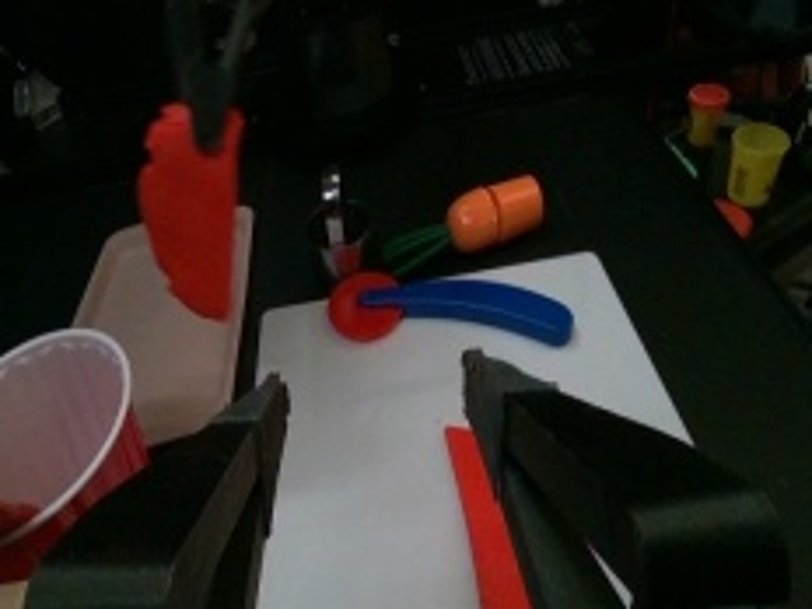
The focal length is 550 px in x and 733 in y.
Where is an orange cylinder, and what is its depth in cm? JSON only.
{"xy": [488, 208], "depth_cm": 49.9}
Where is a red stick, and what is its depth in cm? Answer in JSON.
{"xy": [488, 537], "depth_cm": 32.8}
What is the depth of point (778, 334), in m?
0.408
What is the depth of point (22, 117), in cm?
81.1
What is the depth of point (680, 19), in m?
0.911
